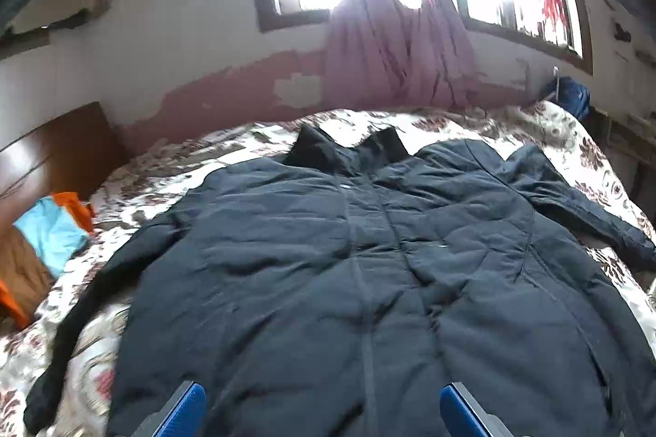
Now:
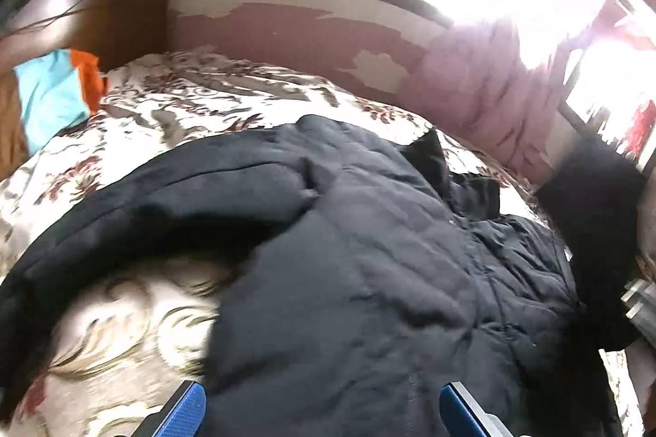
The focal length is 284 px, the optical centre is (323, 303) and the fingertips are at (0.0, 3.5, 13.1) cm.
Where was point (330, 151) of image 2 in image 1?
[208, 194]
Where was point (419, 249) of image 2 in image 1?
[271, 223]
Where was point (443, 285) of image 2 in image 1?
[292, 238]
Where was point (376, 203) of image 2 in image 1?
[230, 211]
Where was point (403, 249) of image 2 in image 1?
[250, 230]
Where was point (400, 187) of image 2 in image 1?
[268, 187]
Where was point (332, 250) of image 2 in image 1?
[184, 253]
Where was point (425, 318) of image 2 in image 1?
[255, 266]
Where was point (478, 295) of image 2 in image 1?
[351, 230]
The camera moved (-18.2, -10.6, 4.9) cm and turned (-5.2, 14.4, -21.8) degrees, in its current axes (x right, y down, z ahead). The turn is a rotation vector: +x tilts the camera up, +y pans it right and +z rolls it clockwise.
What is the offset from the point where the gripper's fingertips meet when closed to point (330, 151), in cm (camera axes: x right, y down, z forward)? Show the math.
Same point in image 1: (208, 194)
Lens distortion: too large to triangulate
Depth: about 25.5 cm
Right of the camera: about 0.7 cm
Down from the camera: about -15.3 cm
Offset = (right, down, depth) - fingertips = (0.7, -15.3, 25.5) - (0.0, 3.5, 13.1) = (0.7, -18.8, 12.4) cm
Between the fingers? no
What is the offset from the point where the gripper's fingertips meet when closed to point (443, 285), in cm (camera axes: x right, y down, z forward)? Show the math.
Same point in image 1: (292, 238)
Lens distortion: small
With the camera's turn undone = (292, 238) rotated by (5.2, -14.4, 21.8) degrees = (250, 185)
Shift in x = 250 - 443 = -193 px
Pixels from centre = 250 - 323 = -73 px
Depth = (focal length * move right - pixels from centre * move ahead) / shift = (284 * (-18.2) - (-73) * 4.9) / (-193) = (-5168.8 - (-357.7)) / (-193) = -4811.1 / (-193) = 24.9 cm
Right of the camera: about 11.2 cm
Down from the camera: about -1.7 cm
Offset = (right, down, depth) - fingertips = (11.2, -1.7, 24.9) - (0.0, 3.5, 13.1) = (11.2, -5.2, 11.8) cm
Between the fingers? no
